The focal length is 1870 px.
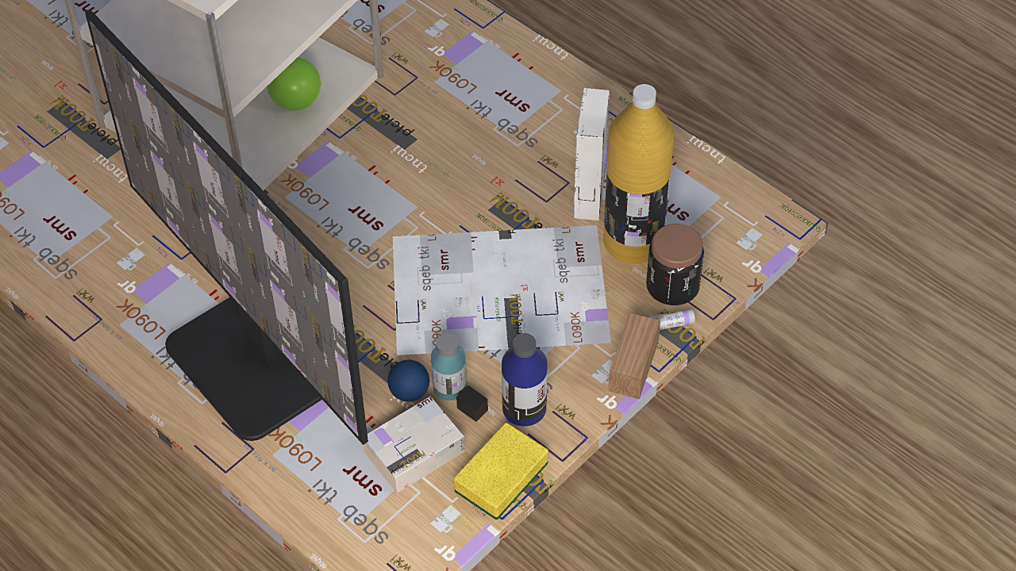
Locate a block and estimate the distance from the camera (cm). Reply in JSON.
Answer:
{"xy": [634, 355], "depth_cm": 251.3}

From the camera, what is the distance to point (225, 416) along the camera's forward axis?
250.8cm

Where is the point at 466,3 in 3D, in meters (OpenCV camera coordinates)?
(-0.067, -0.452, 2.992)

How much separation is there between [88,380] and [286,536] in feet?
4.407

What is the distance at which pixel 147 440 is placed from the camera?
3.550 metres

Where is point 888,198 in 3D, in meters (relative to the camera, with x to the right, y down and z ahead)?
(0.794, -0.181, 3.896)

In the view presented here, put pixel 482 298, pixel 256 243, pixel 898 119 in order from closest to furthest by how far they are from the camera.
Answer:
pixel 256 243, pixel 482 298, pixel 898 119

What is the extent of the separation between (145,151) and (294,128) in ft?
1.343

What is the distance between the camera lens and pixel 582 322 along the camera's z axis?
2.610m

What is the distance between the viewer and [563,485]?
3484mm

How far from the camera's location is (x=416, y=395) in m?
2.501

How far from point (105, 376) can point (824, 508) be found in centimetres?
147.2

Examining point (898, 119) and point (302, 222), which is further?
point (898, 119)

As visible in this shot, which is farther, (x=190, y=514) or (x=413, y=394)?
(x=190, y=514)

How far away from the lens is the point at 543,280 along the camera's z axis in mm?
2655

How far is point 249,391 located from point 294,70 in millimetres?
527

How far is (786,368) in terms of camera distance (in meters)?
3.640

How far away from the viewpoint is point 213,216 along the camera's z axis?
7.691ft
